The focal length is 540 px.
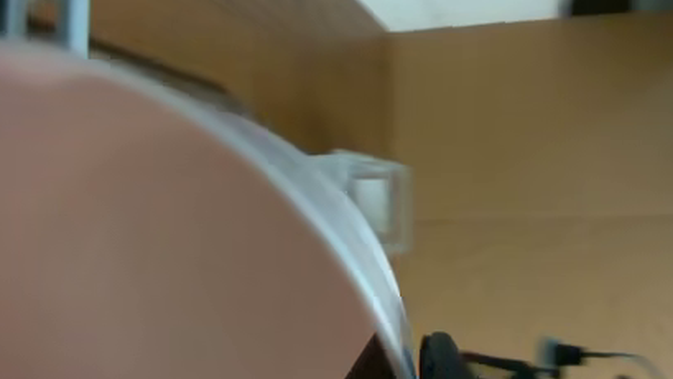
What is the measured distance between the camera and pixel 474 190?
1107 mm

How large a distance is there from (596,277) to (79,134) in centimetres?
109.4

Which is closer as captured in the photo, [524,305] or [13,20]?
[13,20]

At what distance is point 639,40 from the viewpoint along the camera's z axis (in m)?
0.999

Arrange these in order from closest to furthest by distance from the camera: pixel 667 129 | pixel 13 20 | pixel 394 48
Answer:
pixel 13 20, pixel 667 129, pixel 394 48

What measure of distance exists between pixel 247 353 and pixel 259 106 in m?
0.520

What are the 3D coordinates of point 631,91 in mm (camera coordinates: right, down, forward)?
(594, -197, 1005)

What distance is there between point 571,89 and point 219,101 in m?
0.783

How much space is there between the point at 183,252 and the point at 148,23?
0.387 metres

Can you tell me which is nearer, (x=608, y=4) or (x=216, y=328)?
(x=216, y=328)

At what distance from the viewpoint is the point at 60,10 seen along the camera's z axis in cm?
26.9

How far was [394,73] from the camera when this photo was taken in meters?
1.167

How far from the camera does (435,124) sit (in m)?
1.133

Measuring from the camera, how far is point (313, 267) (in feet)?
0.376

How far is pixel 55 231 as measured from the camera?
0.440 feet

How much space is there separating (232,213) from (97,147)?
0.033 meters

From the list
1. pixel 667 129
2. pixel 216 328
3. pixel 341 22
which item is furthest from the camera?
pixel 667 129

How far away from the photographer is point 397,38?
1159 millimetres

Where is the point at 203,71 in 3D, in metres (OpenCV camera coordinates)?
(-0.126, -0.113, 0.529)

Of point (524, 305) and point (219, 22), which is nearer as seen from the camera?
point (219, 22)

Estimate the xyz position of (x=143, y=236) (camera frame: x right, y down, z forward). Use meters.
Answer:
(-0.043, 0.010, 0.127)

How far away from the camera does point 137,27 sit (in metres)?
0.448

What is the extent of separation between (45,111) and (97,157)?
1.4cm
